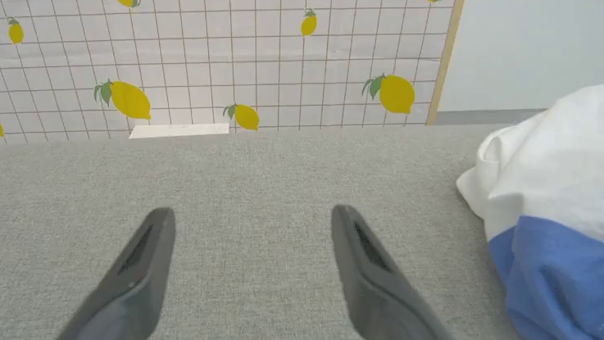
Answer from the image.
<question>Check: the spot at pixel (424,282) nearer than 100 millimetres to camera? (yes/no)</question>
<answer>no</answer>
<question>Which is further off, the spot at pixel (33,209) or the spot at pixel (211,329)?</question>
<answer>The spot at pixel (33,209).</answer>
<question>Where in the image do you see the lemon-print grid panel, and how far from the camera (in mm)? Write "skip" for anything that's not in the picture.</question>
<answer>(174,25), 788 millimetres</answer>
